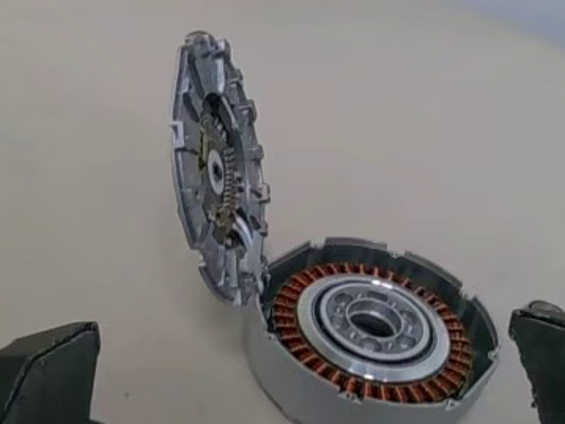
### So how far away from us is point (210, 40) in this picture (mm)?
174

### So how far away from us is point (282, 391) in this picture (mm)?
184

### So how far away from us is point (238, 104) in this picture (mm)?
198

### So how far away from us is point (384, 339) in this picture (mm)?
191

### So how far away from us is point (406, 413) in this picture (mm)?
174

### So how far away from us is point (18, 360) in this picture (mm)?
75

